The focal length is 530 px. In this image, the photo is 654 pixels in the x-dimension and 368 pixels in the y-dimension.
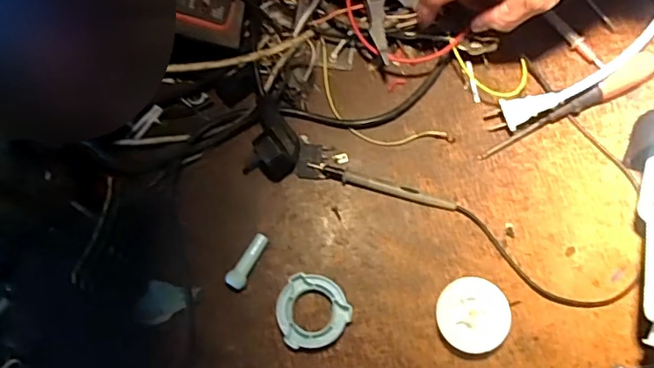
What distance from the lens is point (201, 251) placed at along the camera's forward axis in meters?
0.431

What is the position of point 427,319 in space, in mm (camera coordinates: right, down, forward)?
(79, 106, 416)

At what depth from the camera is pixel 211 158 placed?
44.6 centimetres

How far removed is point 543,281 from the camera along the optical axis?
421mm

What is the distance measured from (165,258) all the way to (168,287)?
0.077 ft

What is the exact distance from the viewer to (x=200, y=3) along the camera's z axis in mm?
422

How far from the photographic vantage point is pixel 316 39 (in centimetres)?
46.5

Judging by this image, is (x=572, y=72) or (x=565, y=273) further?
(x=572, y=72)

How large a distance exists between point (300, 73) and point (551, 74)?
221 millimetres

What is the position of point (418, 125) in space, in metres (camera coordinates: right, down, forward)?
(0.078, -0.050, 0.455)

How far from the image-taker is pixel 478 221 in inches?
17.07

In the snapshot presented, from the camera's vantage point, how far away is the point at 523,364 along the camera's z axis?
406mm

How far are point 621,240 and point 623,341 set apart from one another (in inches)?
3.11

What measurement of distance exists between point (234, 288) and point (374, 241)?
118 mm

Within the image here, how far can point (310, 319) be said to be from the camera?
41.5 cm

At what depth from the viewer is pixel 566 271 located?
0.424 m

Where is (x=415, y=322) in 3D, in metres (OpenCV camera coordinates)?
(0.069, 0.108, 0.415)

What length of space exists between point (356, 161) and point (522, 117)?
0.142 m

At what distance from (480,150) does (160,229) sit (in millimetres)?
274
